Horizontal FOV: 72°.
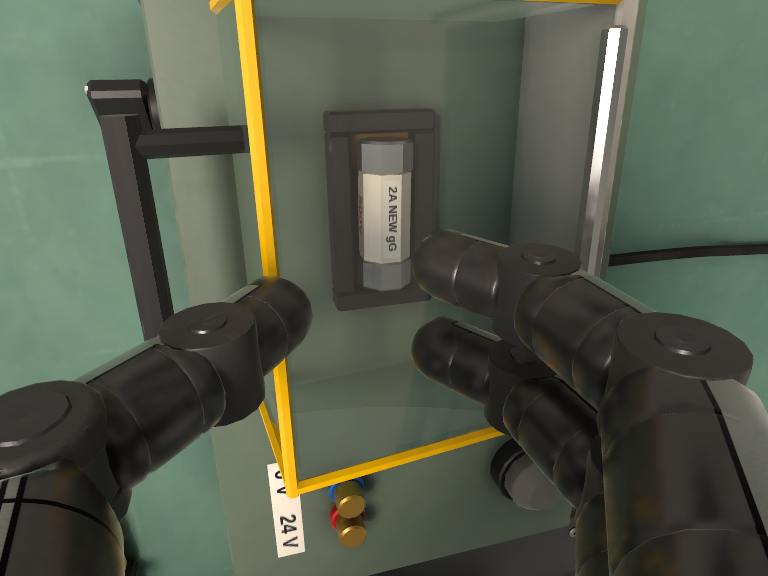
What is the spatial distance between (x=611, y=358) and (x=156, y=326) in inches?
5.24

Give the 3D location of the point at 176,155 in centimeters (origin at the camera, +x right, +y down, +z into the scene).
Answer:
(-5.9, -3.8, 15.2)

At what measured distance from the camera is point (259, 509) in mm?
263

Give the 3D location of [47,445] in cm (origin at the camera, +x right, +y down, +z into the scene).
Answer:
(-4.6, 2.1, 7.2)

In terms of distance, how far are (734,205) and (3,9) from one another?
1.508 feet

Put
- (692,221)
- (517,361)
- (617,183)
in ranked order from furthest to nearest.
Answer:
1. (692,221)
2. (617,183)
3. (517,361)

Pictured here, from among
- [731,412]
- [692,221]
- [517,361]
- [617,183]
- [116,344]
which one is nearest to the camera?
[731,412]

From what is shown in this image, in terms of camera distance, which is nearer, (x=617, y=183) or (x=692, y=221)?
(x=617, y=183)

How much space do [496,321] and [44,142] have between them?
256 mm

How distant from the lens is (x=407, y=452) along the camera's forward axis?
0.612 ft

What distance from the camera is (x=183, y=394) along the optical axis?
0.298ft

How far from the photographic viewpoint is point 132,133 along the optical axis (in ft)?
0.47

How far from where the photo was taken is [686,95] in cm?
34.7

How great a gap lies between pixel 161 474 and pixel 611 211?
31.1cm

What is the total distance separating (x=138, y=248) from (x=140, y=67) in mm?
152

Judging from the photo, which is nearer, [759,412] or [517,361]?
[759,412]

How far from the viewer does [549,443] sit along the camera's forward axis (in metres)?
0.10

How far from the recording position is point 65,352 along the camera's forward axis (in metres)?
0.30

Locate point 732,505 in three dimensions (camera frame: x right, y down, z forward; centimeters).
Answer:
(3.2, 2.0, 4.9)

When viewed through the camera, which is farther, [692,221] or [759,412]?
[692,221]

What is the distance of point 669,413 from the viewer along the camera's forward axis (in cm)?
6.3

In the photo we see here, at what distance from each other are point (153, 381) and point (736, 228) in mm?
438

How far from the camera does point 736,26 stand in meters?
0.34
